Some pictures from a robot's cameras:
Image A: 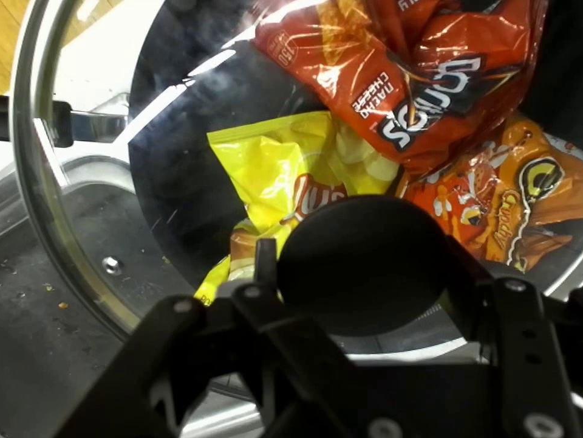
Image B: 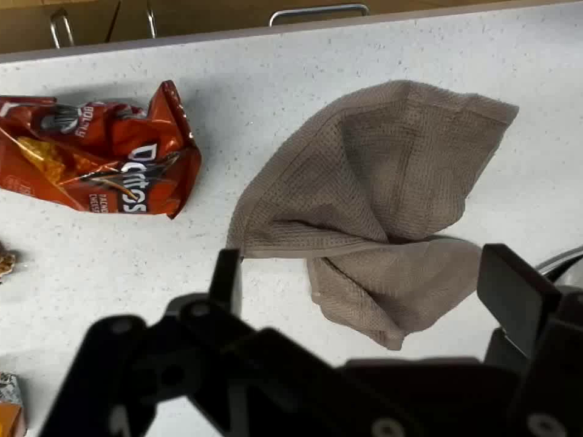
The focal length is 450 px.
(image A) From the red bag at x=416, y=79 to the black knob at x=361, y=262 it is 0.123 metres.
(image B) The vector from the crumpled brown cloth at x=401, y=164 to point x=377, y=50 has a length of 0.106 metres.
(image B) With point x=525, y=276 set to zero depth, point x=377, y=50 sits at 0.212 metres.
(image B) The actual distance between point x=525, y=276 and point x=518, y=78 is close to 0.325 metres.
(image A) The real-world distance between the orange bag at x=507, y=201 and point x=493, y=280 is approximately 0.137 metres.
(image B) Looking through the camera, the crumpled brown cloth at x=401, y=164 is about 0.408 metres away.
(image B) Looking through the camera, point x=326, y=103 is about 0.361 metres away.
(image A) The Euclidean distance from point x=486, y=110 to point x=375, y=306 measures 0.141 metres.
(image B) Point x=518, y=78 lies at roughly 0.399 metres from the camera.
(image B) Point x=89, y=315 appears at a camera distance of 0.405 metres.
